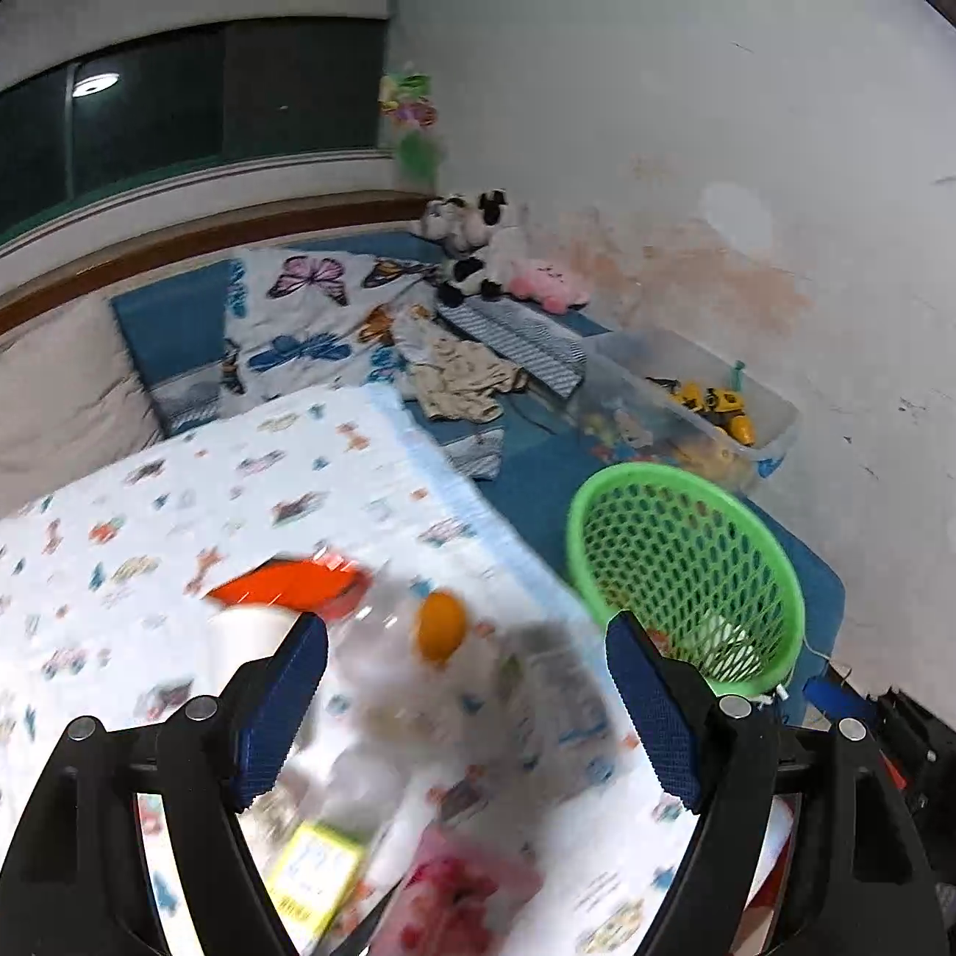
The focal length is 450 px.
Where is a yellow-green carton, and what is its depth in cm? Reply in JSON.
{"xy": [317, 875], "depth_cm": 15.5}
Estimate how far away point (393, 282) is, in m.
1.135
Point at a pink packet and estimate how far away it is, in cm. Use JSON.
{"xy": [465, 889], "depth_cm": 17.8}
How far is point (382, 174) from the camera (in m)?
1.620
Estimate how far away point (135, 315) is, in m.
0.862
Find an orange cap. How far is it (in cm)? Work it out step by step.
Position in the image: (438, 618)
Edges: (422, 660), (455, 595)
Apparent span = sqrt((455 - 422)^2 + (660 - 595)^2) = 73 px
True span ≈ 4.5 cm
Distance from the camera = focal length * true span / apparent span = 450 * 4.5 / 73 = 27.7 cm
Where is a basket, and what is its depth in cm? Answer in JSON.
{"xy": [685, 558], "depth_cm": 51.0}
